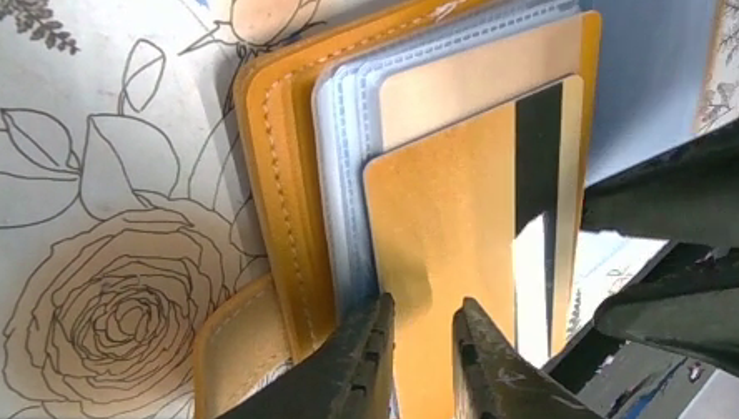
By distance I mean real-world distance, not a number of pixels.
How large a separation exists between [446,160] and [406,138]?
1.2cm

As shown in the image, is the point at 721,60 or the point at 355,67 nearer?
the point at 355,67

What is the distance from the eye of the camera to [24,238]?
0.331 feet

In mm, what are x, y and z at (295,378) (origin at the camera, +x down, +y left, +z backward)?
(23, 10, -98)

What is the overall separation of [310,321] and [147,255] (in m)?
0.04

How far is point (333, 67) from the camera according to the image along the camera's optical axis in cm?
11.5

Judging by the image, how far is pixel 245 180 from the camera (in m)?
0.12

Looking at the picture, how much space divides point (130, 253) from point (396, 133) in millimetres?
49

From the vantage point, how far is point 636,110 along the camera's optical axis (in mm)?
186

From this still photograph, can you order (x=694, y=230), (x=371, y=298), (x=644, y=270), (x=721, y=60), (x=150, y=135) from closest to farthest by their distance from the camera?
1. (x=150, y=135)
2. (x=371, y=298)
3. (x=694, y=230)
4. (x=721, y=60)
5. (x=644, y=270)

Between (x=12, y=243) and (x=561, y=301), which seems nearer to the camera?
(x=12, y=243)

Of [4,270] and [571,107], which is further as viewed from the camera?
[571,107]

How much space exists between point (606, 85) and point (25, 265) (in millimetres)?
132

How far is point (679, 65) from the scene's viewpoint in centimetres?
19.1

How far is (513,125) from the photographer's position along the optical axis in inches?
5.71

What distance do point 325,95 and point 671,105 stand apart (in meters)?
0.12

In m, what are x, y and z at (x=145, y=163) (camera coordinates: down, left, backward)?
(-0.007, 0.033, -0.109)

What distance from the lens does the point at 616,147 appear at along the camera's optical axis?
187 millimetres

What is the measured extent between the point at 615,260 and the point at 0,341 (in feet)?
0.65

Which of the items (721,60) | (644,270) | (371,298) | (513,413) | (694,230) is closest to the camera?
(513,413)

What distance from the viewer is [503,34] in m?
0.13

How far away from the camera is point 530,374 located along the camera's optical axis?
0.10m

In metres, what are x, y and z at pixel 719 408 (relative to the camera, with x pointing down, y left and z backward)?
(0.134, -0.237, -0.461)
